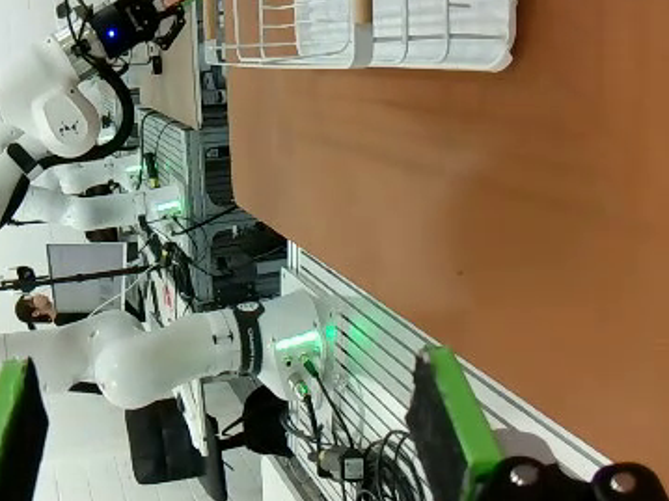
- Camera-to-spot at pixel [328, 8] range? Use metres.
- 0.795 metres
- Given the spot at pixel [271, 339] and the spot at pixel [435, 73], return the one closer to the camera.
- the spot at pixel [435, 73]
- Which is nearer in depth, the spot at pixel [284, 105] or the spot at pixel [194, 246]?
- the spot at pixel [284, 105]
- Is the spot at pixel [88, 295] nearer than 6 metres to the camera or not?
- yes
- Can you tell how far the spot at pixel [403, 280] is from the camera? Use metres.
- 0.787 metres
